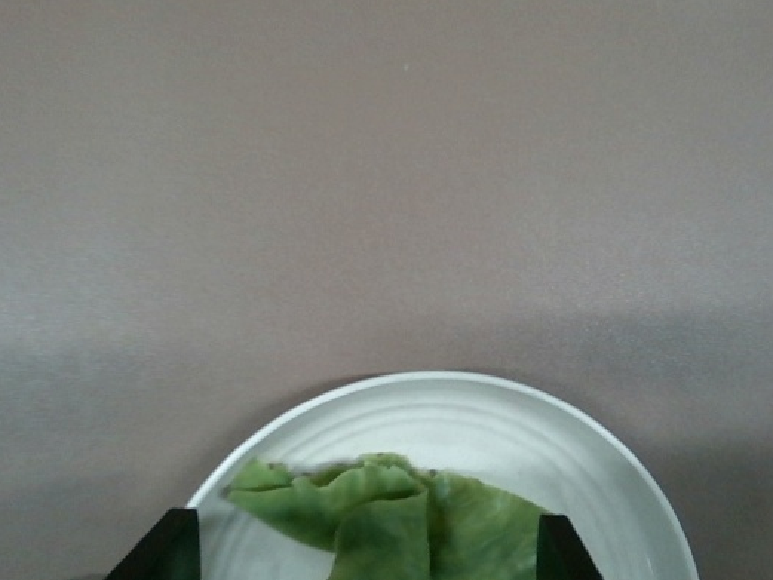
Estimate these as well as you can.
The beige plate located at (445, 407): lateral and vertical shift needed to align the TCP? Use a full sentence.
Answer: For a straight-on approach to the beige plate located at (445, 407), shift the end effector 2.5 centimetres to the right and 2.8 centimetres up.
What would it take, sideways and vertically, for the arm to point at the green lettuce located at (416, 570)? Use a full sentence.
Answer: Depth aside, aligning with the green lettuce located at (416, 570) needs a move of 1.4 centimetres to the right and 2.9 centimetres down.
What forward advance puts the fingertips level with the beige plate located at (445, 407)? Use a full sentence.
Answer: For the fingertips to be even with the beige plate located at (445, 407), the arm must advance 4.8 centimetres.
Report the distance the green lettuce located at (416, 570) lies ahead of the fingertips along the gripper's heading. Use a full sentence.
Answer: Projected onto the approach axis, the distance from the fingertips to the green lettuce located at (416, 570) comes to 3.7 centimetres.
